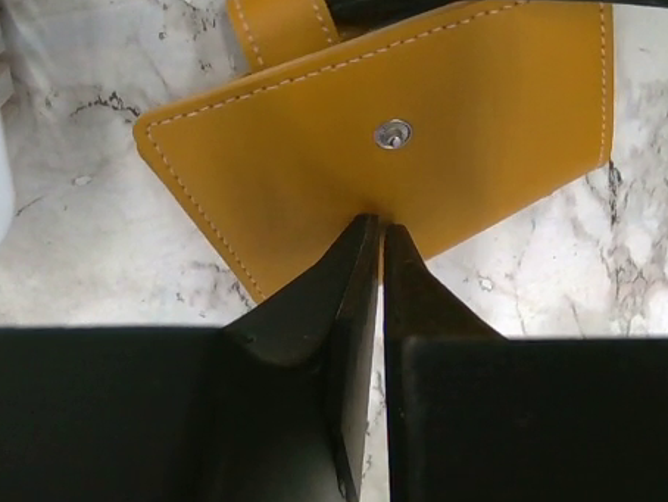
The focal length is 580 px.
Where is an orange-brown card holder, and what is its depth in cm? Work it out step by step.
Position in the image: (414, 146)
Opposite edges: (135, 140), (610, 160)
Size in the image = sqrt((610 - 135)^2 + (160 - 140)^2) = 475 px
Actual size ≈ 12.4 cm
Distance from the camera = focal length * actual size / size in the image = 580 * 12.4 / 475 = 15.1 cm
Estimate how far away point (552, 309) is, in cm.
20.7
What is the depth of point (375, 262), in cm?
13.4
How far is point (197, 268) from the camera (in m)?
0.164
